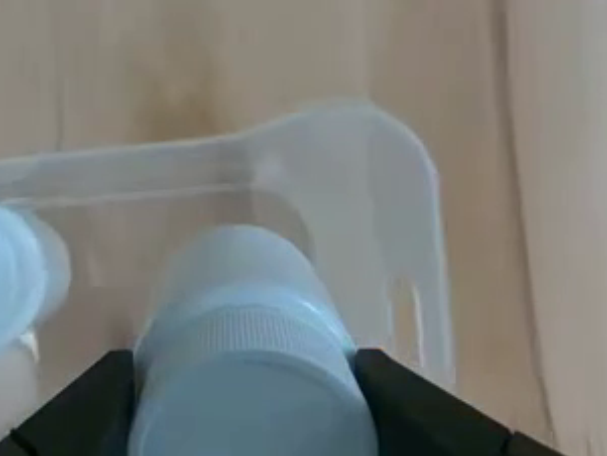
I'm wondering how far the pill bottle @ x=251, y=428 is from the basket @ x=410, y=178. 0.172 m
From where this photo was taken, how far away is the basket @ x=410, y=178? 0.246 m
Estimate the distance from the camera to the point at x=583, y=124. 0.263 m
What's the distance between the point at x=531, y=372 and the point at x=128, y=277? 0.151 m
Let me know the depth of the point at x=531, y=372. 0.254 m
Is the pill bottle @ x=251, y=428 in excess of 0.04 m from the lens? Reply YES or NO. YES
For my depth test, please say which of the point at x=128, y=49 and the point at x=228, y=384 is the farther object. the point at x=128, y=49
